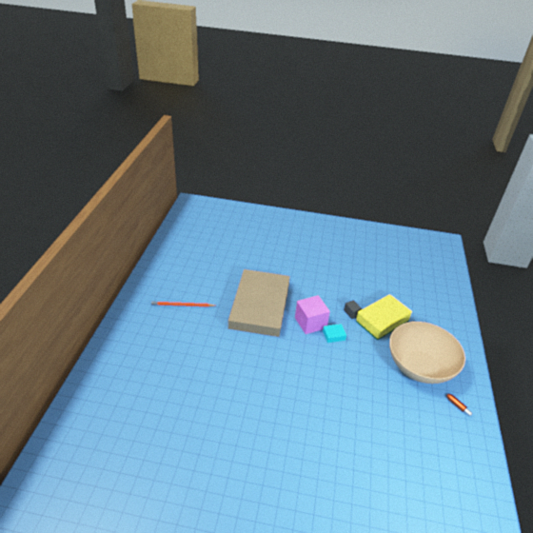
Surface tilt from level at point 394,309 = 0 degrees
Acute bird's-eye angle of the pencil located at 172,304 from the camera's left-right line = 0 degrees
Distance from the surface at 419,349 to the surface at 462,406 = 14.9 centimetres
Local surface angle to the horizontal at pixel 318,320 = 89 degrees
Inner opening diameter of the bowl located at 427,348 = 14.2 centimetres
